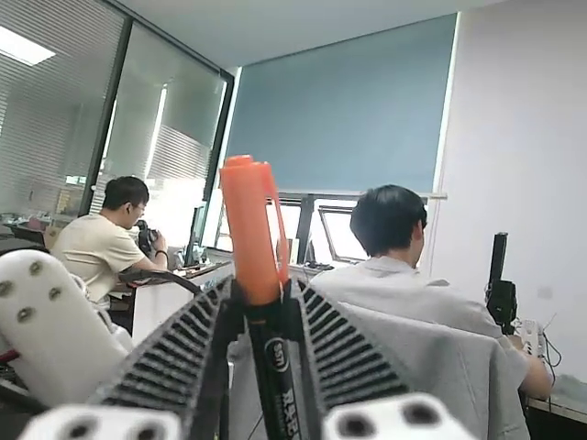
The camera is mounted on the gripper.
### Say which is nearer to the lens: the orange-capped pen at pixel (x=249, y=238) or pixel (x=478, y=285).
orange-capped pen at pixel (x=249, y=238)

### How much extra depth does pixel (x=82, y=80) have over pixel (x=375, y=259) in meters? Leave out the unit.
1.89

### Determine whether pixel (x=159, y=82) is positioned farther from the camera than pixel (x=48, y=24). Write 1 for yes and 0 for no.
1

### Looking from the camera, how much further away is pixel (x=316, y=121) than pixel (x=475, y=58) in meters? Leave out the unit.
0.73

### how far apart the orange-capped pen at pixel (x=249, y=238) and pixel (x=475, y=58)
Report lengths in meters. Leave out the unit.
2.82

